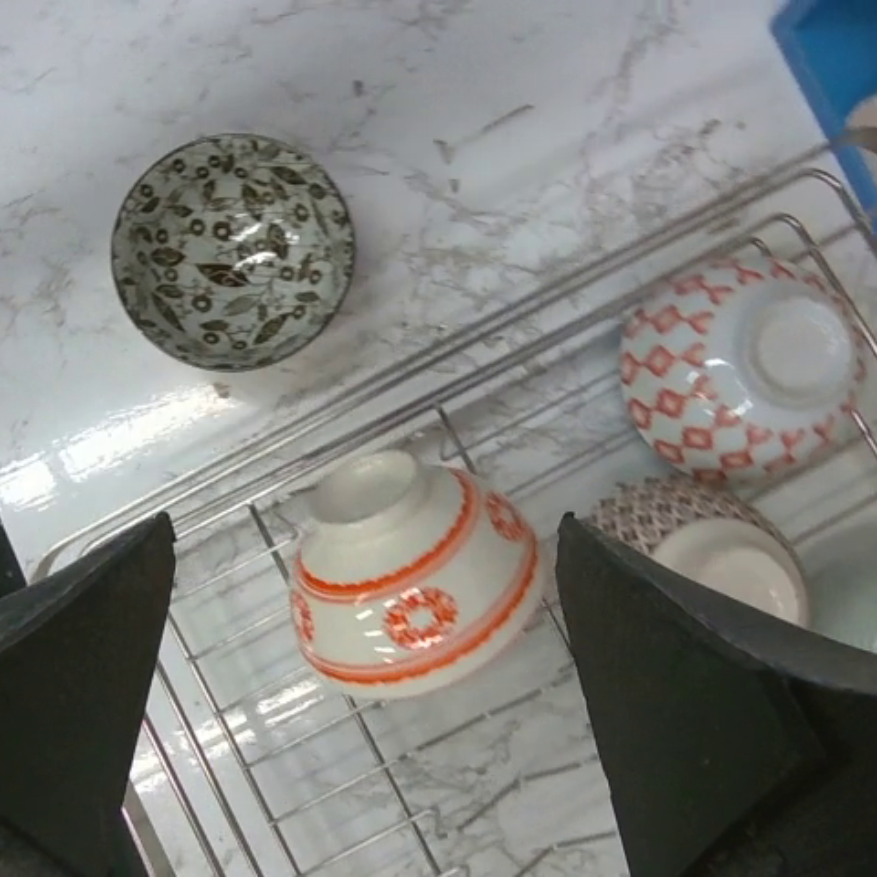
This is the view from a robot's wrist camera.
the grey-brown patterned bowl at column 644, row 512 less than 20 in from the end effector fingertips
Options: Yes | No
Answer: Yes
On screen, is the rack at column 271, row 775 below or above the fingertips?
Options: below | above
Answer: below
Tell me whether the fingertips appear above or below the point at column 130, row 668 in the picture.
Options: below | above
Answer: above
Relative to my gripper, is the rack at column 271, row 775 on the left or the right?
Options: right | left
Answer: left
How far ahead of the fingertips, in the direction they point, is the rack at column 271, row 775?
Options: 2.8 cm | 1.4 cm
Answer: 2.8 cm
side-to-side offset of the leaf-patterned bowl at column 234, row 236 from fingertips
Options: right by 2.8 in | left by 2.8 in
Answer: left by 2.8 in
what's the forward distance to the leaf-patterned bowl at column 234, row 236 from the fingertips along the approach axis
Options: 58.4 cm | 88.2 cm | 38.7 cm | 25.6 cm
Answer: 25.6 cm
